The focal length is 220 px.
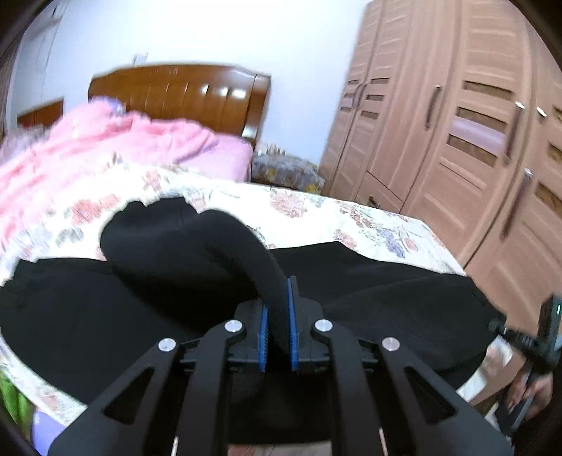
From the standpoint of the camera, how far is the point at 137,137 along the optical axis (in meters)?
0.888

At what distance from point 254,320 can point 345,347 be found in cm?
3.7

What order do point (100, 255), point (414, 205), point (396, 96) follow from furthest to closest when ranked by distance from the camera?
point (396, 96) > point (414, 205) > point (100, 255)

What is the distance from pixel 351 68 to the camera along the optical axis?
133.9 cm

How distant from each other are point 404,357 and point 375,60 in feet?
5.280

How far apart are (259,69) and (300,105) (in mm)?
463

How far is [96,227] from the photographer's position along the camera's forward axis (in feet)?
0.950

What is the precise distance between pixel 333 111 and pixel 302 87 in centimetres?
34.1

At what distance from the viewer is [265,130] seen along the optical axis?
5.557 ft

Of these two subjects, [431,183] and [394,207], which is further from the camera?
[394,207]

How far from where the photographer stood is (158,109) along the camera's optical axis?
1345mm

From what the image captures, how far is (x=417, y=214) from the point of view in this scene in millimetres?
722

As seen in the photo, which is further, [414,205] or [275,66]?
[275,66]

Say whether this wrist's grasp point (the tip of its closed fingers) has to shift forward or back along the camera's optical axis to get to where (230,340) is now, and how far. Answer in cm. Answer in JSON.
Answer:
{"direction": "back", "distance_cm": 6.1}

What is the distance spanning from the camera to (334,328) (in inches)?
2.91

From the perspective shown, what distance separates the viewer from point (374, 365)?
0.060 meters

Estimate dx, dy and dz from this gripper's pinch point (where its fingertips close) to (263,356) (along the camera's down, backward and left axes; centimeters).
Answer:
(0.7, 6.7, 0.5)

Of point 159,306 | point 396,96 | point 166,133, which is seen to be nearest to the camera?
point 159,306

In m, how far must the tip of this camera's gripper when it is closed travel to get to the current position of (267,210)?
0.348

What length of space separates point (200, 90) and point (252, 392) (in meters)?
1.825

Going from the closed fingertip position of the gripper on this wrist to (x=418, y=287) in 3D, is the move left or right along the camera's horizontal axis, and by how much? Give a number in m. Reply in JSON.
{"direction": "right", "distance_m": 0.182}

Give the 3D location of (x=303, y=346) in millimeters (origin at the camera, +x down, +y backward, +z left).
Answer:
(40, -67, -8)

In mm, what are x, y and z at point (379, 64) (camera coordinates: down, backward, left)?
(-1052, -957, -625)

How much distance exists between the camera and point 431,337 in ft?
0.630

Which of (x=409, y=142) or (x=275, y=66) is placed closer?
(x=409, y=142)

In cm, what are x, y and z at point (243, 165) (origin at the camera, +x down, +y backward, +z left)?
(-36.3, -114.5, 20.3)

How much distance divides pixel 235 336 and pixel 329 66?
197.2 cm
